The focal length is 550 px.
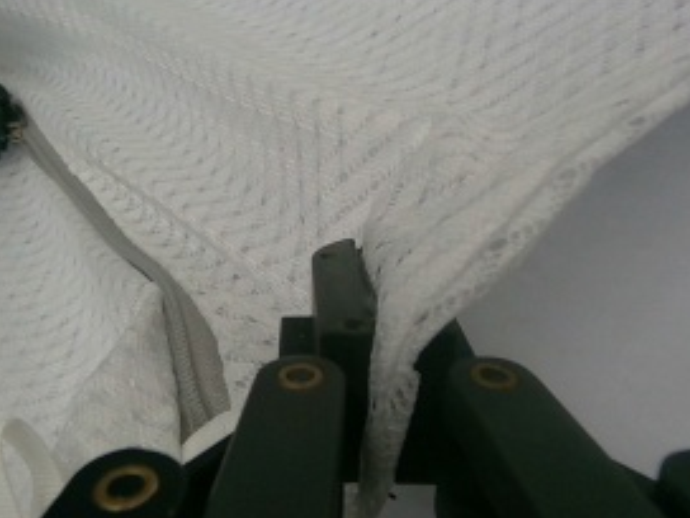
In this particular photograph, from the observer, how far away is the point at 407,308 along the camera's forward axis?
86mm

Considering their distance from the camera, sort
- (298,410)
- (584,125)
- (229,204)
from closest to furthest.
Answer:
(298,410) < (584,125) < (229,204)

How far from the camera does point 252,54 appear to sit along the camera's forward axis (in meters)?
0.165

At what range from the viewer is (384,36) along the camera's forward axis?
150 millimetres

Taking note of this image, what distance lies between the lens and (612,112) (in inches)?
3.75

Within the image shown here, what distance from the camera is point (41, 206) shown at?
0.599 ft

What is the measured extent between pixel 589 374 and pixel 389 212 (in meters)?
0.055

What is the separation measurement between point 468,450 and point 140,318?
0.338ft

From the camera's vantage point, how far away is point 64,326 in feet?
0.528

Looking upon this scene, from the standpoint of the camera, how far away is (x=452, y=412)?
0.225 ft

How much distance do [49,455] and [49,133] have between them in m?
0.109

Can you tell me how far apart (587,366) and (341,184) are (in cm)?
6.6

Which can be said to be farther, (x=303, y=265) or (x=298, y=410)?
(x=303, y=265)

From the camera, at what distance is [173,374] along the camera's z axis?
0.132 meters

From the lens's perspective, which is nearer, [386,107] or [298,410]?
[298,410]

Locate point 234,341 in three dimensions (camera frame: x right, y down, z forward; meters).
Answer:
(-0.025, 0.019, 0.123)

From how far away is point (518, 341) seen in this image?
0.412ft

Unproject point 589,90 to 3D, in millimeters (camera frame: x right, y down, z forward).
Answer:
(44, -31, 102)

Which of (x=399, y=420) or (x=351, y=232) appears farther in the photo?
(x=351, y=232)

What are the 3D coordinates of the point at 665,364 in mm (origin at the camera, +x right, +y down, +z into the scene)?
(64, 21, 114)

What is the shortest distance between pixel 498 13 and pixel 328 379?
101 millimetres

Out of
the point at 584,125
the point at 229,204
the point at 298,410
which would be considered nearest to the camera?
the point at 298,410

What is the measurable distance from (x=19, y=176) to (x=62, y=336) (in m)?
0.077
